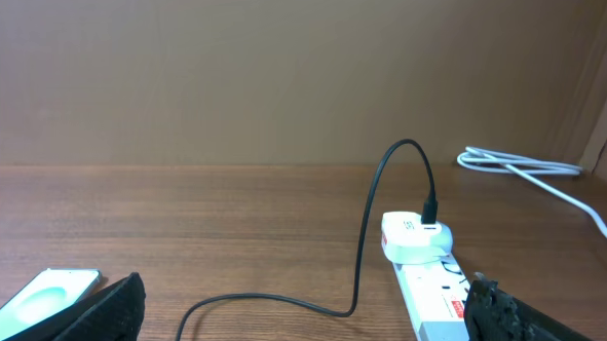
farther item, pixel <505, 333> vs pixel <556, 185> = pixel <556, 185>
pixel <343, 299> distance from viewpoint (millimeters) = 338
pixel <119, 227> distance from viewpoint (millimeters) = 452
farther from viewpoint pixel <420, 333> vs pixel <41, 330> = pixel <420, 333>
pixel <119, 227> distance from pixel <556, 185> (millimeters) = 702
